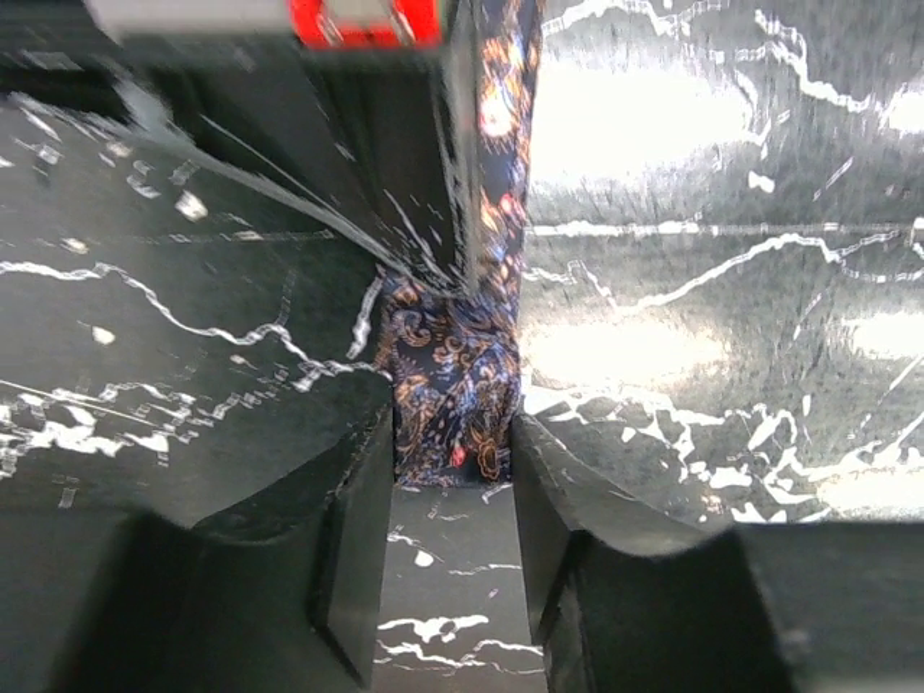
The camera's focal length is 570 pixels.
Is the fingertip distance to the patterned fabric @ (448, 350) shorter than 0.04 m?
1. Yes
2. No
1. Yes
